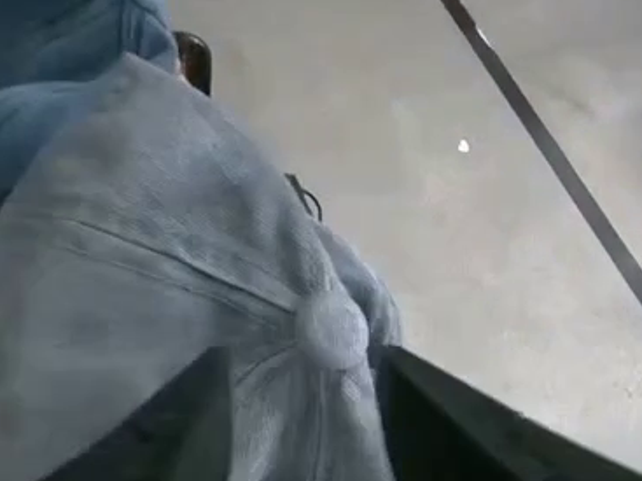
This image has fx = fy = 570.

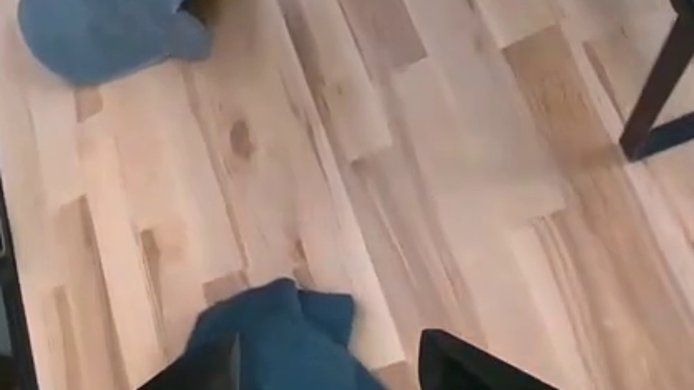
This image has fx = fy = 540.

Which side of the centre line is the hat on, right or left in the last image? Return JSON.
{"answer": "left"}

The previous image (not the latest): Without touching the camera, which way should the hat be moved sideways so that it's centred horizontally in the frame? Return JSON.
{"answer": "right"}

